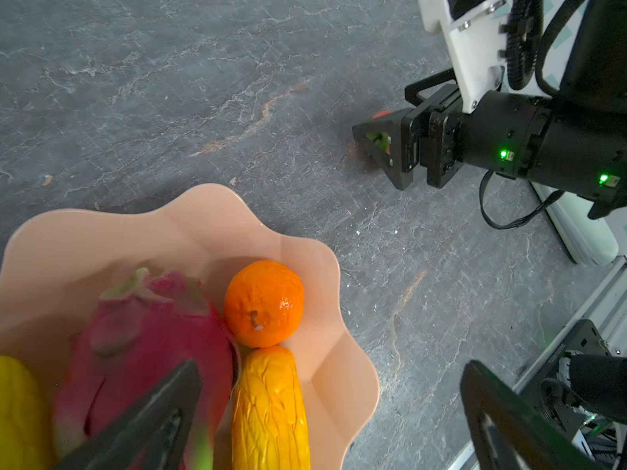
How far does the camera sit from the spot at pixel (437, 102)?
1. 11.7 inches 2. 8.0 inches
2. 8.0 inches
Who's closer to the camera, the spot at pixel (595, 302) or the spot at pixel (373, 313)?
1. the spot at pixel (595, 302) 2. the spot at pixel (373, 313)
2. the spot at pixel (373, 313)
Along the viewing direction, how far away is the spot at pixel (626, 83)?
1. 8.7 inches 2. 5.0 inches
2. 5.0 inches
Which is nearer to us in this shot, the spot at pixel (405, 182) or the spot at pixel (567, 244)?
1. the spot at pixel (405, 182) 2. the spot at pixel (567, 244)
1. the spot at pixel (405, 182)
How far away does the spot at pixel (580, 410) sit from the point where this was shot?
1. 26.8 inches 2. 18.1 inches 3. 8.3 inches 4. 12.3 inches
4. 12.3 inches
